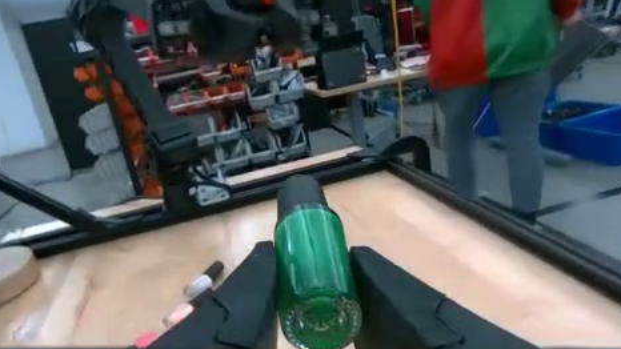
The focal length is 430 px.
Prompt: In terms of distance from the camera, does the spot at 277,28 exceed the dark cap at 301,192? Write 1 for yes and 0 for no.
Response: 1

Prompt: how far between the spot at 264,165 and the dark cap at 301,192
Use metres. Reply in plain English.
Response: Straight-line distance, the spot at 264,165 to the dark cap at 301,192: 2.319 m.

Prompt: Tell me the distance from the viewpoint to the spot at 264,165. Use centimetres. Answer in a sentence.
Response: The spot at 264,165 sits 242.8 cm from the camera.

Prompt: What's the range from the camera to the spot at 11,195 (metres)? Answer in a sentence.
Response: Looking through the camera, the spot at 11,195 is about 0.616 m away.

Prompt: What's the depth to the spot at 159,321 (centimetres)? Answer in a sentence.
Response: Looking through the camera, the spot at 159,321 is about 45.0 cm away.

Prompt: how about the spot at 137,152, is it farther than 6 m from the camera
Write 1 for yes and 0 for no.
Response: 0

